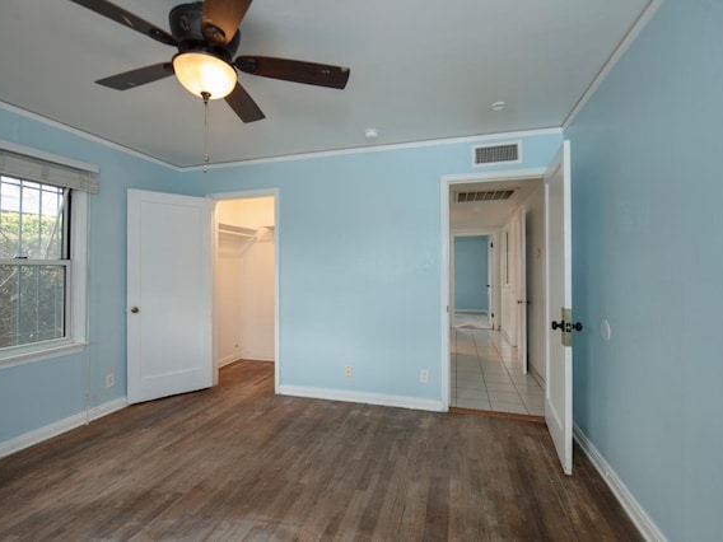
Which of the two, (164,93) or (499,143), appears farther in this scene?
(499,143)

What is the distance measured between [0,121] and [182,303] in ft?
6.30

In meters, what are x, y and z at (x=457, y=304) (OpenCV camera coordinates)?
(3.05, 1.07, 10.65)

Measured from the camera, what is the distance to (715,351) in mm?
1195

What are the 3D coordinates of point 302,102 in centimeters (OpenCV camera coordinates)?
(-42, -120, 236)

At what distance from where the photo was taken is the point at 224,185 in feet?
12.1

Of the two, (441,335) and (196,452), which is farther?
(441,335)

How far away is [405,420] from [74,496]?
7.42 feet

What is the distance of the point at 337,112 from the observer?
99.8 inches

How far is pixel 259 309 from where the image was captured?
15.5ft

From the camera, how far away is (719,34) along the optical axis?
3.82 feet

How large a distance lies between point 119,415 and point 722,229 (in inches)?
163

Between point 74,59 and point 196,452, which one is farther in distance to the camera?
point 196,452

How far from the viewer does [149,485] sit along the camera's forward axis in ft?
6.46

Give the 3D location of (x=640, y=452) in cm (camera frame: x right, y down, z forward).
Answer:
(138, 90, 168)

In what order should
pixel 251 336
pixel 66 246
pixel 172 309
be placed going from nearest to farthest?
1. pixel 66 246
2. pixel 172 309
3. pixel 251 336

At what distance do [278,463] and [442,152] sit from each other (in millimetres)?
2865

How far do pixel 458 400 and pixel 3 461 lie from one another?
3.60 meters

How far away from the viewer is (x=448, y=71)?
2050 millimetres

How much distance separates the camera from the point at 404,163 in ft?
10.4

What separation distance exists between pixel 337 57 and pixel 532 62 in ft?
3.75

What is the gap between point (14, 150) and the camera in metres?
2.32

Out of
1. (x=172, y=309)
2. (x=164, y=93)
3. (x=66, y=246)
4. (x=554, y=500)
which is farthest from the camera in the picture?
(x=172, y=309)
